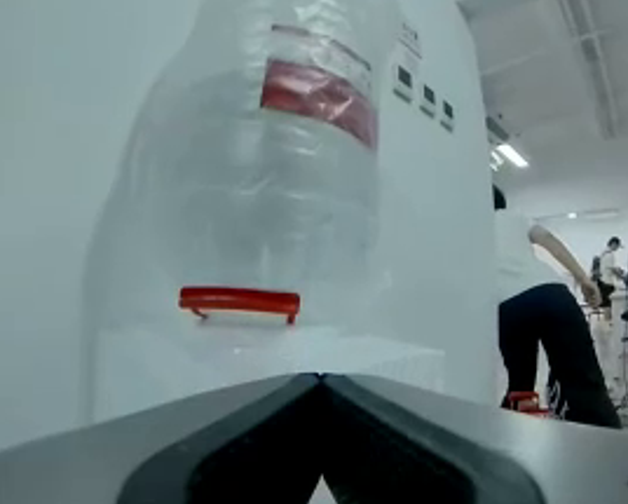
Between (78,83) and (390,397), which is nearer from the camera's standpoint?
(390,397)

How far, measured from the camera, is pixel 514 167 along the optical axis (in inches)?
218.53

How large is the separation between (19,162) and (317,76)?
349mm

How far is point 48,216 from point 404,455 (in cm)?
43.4

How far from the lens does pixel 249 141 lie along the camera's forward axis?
1.063 feet

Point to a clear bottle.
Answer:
(263, 127)

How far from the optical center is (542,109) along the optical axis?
430.4 cm

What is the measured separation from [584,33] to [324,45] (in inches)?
173.87

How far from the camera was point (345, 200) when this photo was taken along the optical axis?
363 millimetres

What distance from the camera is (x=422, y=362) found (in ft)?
1.224

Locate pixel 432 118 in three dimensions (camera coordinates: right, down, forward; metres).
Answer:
(0.388, -0.432, 1.059)

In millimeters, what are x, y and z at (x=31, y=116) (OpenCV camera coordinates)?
(-331, -146, 330)

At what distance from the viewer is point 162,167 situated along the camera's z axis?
0.346 metres

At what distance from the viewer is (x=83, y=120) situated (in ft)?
1.221

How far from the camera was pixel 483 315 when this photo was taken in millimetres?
1263

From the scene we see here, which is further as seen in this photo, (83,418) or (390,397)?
(83,418)

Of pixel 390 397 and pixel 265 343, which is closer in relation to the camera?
pixel 390 397

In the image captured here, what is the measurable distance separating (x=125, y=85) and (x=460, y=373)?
1.167 m
